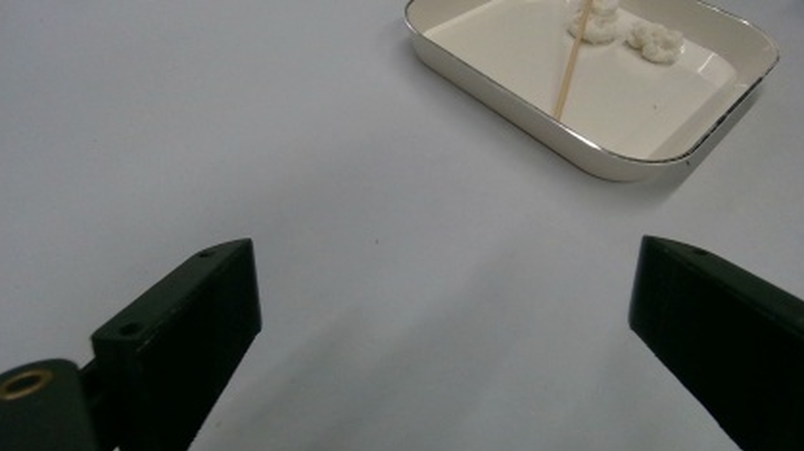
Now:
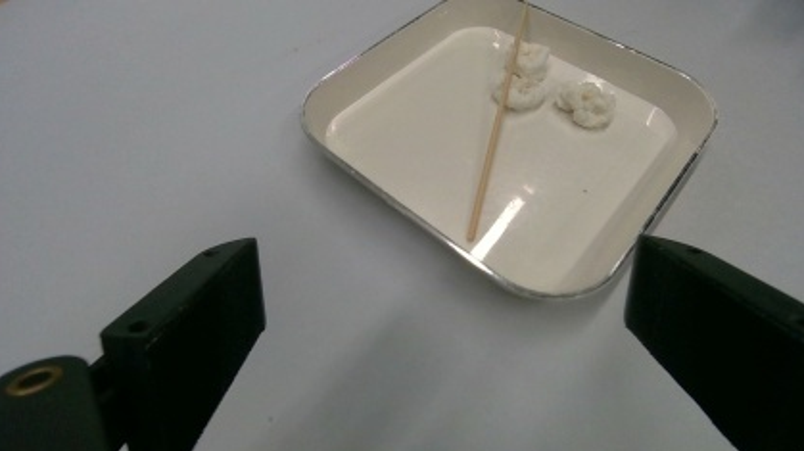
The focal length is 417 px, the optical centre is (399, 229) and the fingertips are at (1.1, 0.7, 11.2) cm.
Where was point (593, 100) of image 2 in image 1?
[663, 36]
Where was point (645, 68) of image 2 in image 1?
[708, 17]
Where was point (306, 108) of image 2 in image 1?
[408, 10]
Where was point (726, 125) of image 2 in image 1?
[788, 64]
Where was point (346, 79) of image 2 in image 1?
out of view
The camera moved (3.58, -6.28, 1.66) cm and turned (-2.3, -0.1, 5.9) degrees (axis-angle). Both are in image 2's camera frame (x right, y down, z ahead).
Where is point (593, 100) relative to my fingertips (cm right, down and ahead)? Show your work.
In image 1: (663, 36)
Lens distortion: small
Without the rotation = (663, 36) rotated by (2.3, 0.1, -5.9) degrees = (647, -12)
Shift in y = -12 - 100 = -112 px
Pixels from centre = -12 - 229 = -241 px
Depth = (focal length * move down - pixels from centre * move ahead) / shift = (417 * (-6.28) - (-241) * 1.66) / (-112) = (-2618.76 - (-400.06)) / (-112) = -2218.7 / (-112) = 19.8 cm
Right of the camera = (x - centre x) * depth / focal length = (593 - 399) * 19.8 / 417 = 9.2 cm
Down from the camera = (y - centre y) * depth / focal length = (100 - 229) * 19.8 / 417 = -6.1 cm
Offset = (right, down, depth) - fingertips = (9.2, -6.1, 19.8) - (1.1, 0.7, 11.2) = (8.1, -6.8, 8.6) cm
Would closing now pinch that exact spot? no
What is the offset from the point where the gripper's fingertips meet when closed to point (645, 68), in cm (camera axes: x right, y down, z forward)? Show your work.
In image 1: (708, 17)
Lens distortion: small
Without the rotation = (708, 17) rotated by (2.3, 0.1, -5.9) degrees = (691, -37)
Shift in y = -37 - 68 = -105 px
Pixels from centre = -37 - 229 = -266 px
Depth = (focal length * move down - pixels from centre * move ahead) / shift = (417 * (-6.28) - (-266) * 1.66) / (-105) = (-2618.76 - (-441.56)) / (-105) = -2177.2 / (-105) = 20.7 cm
Right of the camera ≈ 12.3 cm
Down from the camera ≈ -8.2 cm
Offset = (right, down, depth) - fingertips = (12.3, -8.2, 20.7) - (1.1, 0.7, 11.2) = (11.2, -8.9, 9.5) cm
Would closing now pinch that exact spot? no
